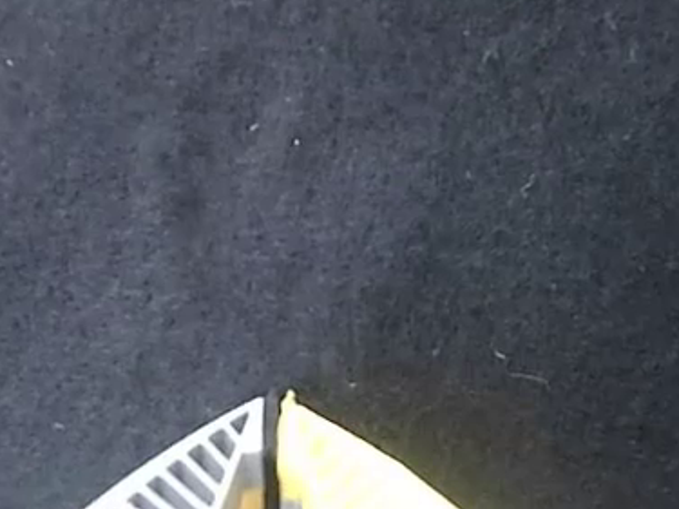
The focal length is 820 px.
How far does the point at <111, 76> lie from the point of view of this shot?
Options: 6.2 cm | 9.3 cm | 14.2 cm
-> 14.2 cm
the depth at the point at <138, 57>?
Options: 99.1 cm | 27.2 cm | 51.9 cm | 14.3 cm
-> 14.3 cm
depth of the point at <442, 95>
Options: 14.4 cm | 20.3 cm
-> 14.4 cm
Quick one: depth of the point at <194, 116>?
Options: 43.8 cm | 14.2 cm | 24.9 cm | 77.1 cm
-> 14.2 cm
